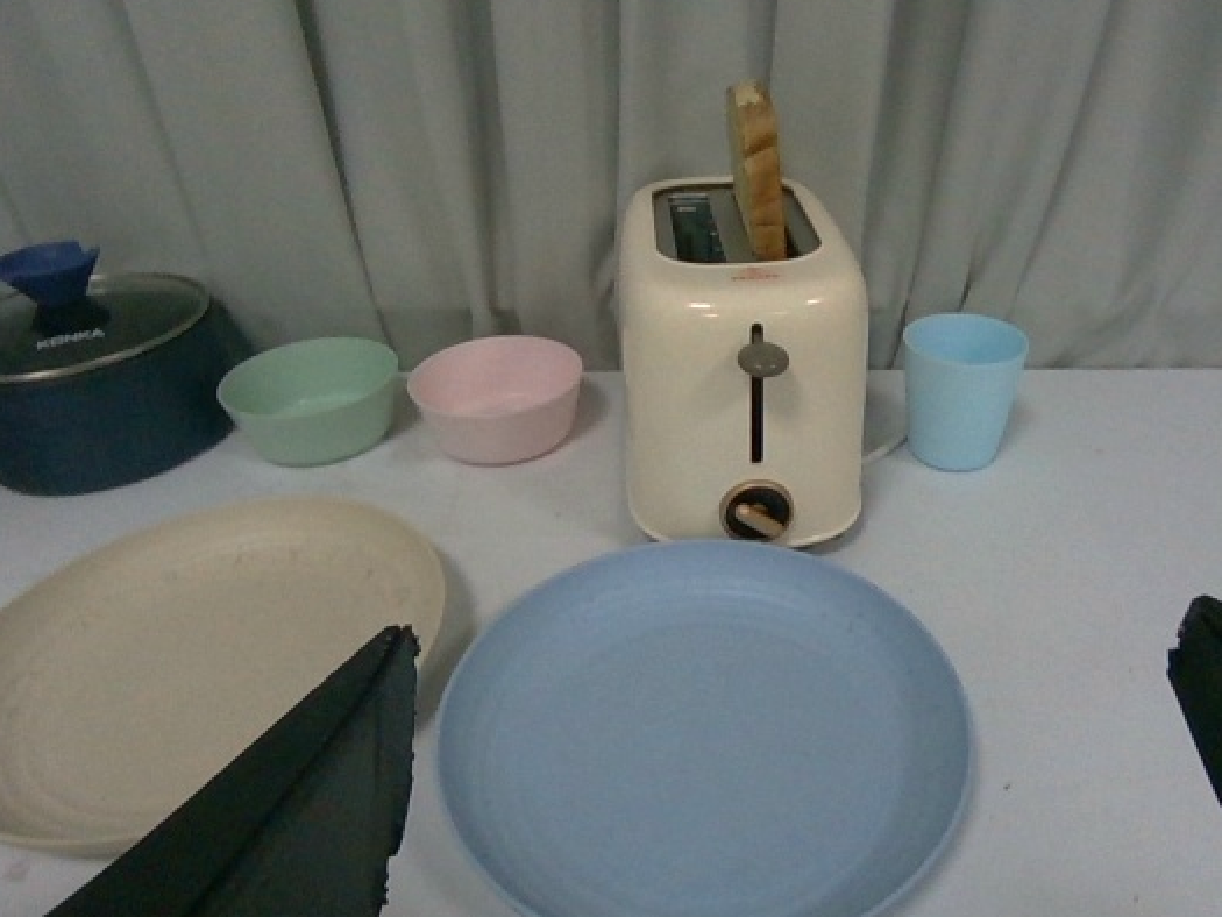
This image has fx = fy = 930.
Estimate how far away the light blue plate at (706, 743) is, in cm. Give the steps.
Physical size ≈ 21.8 cm
Opposite edges: (436, 752), (969, 752)
Apparent size = 969 - 436 = 533 px
Depth = focal length * physical size / apparent size = 930 * 21.8 / 533 = 38.0 cm
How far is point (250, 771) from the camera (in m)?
0.076
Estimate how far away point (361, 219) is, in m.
0.657
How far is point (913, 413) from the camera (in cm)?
59.7
